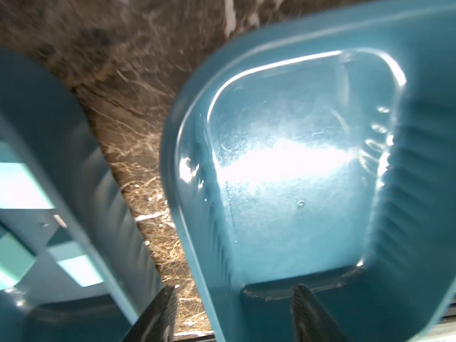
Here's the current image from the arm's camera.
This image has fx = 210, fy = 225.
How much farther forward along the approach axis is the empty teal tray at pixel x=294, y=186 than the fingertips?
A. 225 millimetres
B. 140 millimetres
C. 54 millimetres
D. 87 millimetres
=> D
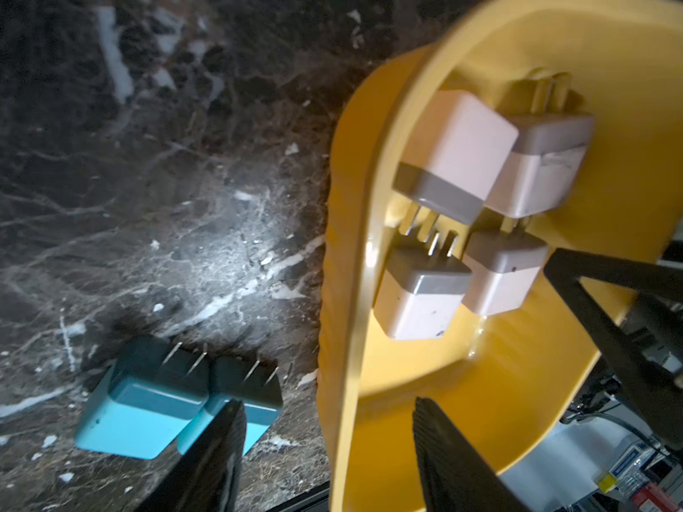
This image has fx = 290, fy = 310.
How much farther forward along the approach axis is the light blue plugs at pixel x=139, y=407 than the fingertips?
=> 20 millimetres
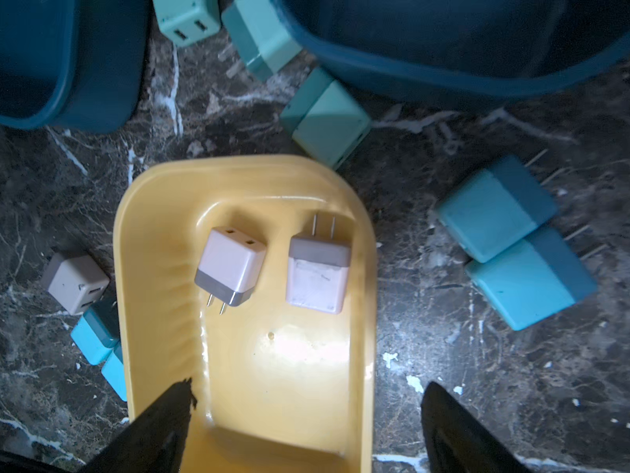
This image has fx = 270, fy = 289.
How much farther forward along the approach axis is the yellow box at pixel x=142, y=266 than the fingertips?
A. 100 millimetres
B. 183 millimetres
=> A
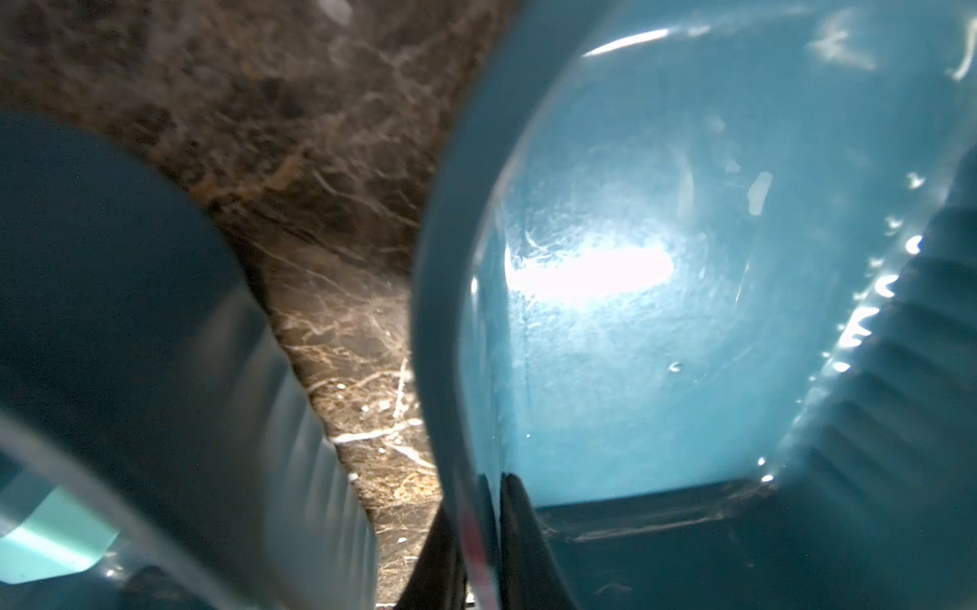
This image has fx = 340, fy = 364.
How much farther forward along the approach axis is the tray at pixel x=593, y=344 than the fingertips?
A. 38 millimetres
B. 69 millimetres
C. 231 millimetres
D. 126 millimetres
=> A
